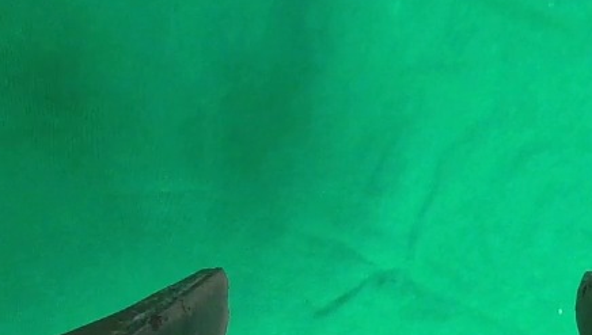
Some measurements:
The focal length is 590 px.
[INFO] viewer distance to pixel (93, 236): 6.9 in
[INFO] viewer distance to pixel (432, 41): 7.9 in
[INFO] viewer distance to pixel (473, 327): 9.3 in
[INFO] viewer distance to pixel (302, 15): 7.2 in
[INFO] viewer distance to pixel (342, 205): 7.9 in
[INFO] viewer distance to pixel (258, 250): 7.7 in
